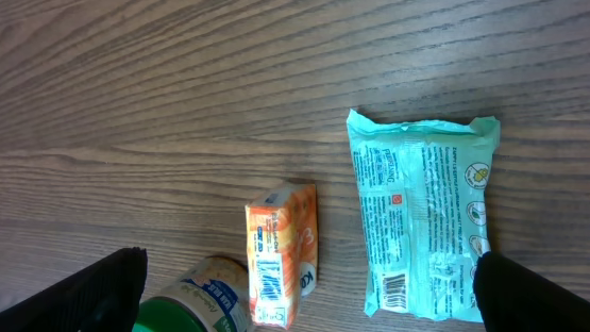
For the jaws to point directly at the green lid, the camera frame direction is down.
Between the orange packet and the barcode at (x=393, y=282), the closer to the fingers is the orange packet.
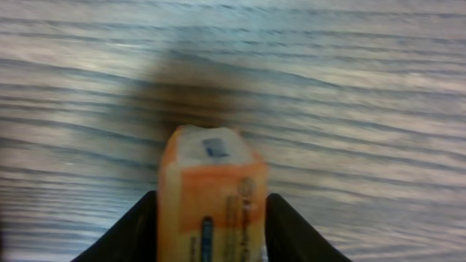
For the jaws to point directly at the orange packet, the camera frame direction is up.
